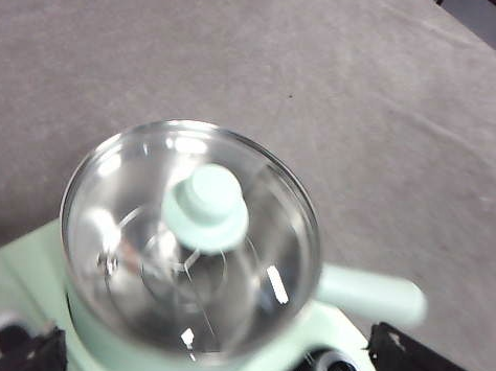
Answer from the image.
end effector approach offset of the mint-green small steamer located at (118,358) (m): 0.12
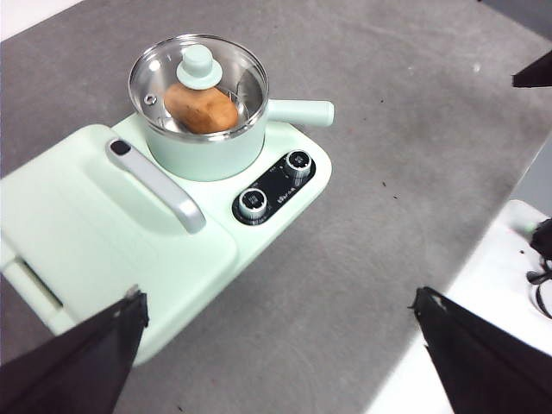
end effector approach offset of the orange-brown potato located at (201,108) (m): 0.35
